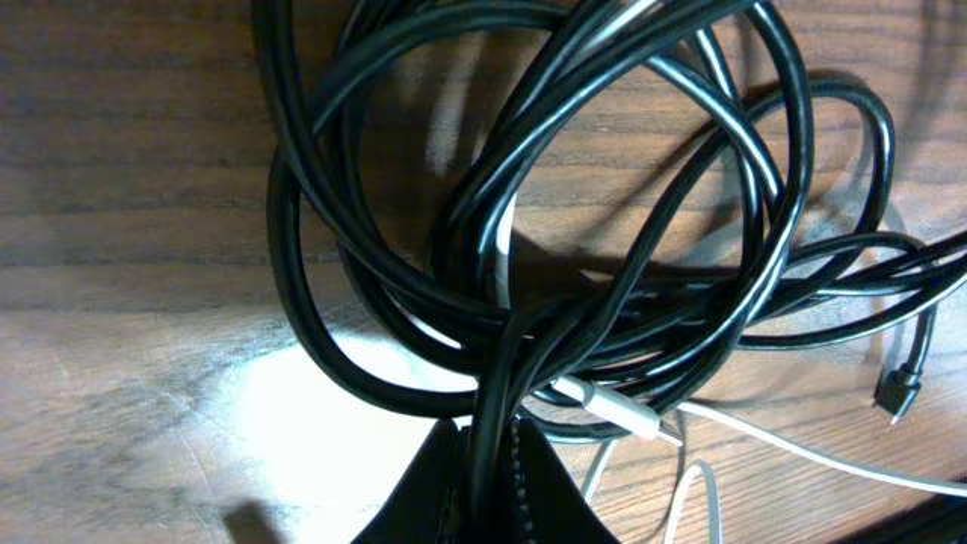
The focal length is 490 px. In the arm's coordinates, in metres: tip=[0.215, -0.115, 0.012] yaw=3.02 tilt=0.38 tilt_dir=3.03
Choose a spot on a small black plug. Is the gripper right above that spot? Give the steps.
Small black plug: pixel (898, 392)
Going straight down, the gripper lands at: (444, 372)
Gap right in the picture ≈ 0.189 m
Gap up in the picture ≈ -0.057 m
Picture right, in the arm's axes = (cos(yaw), sin(yaw)) = (cos(3.02), sin(3.02)) = (-0.993, 0.121)
Picture up, in the arm's axes = (-sin(yaw), cos(yaw)) = (-0.121, -0.993)
Move = gap right · picture right + gap up · picture up = 0.189 · (-0.993, 0.121) + (-0.057) · (-0.121, -0.993) = (-0.181, 0.079) m
New position = tip + move = (0.215, -0.115) + (-0.181, 0.079) = (0.034, -0.036) m
Length of the move = √((-0.181)² + 0.079²) = 0.197 m
Lined up (within 0.02 m)? 0.197 ≥ 0.02, so no
